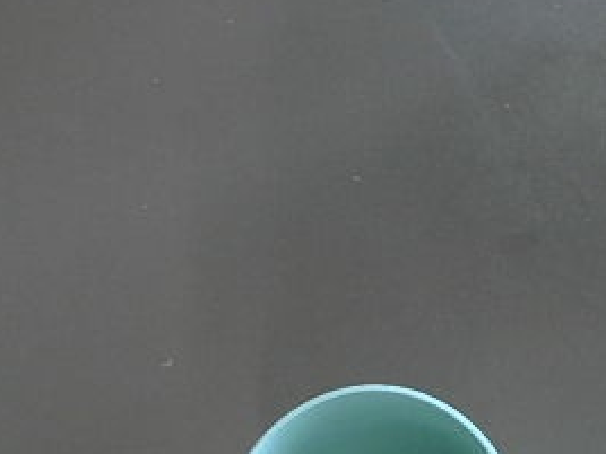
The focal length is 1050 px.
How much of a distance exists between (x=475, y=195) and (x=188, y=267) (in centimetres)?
10.4

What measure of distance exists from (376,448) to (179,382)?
0.268 ft

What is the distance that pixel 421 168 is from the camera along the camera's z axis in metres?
0.366

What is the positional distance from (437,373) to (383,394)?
3.27 inches

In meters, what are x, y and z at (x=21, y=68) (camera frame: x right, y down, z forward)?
(-0.106, -0.060, 0.419)

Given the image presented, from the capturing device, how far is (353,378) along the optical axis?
0.351 meters

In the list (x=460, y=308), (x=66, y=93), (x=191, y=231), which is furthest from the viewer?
(x=66, y=93)

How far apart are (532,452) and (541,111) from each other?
0.118 metres

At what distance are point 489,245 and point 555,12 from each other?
9.0 cm

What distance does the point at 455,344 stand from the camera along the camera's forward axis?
1.131 ft

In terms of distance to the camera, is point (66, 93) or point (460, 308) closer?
point (460, 308)

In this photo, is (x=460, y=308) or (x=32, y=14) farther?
(x=32, y=14)

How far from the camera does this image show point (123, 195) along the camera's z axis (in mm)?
393

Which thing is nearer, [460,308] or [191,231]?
[460,308]

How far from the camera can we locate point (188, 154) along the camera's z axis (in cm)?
39.1

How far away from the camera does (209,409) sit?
0.361 meters

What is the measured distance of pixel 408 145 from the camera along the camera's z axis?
0.370m

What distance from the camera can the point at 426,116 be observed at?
371 mm

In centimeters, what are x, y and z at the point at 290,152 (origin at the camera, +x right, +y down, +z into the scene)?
(-0.4, -2.7, 38.1)

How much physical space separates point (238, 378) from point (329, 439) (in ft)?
0.245

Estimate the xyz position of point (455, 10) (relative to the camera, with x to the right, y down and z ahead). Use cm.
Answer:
(5.6, -7.9, 38.0)

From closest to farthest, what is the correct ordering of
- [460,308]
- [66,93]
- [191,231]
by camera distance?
1. [460,308]
2. [191,231]
3. [66,93]

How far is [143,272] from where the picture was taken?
38.2cm
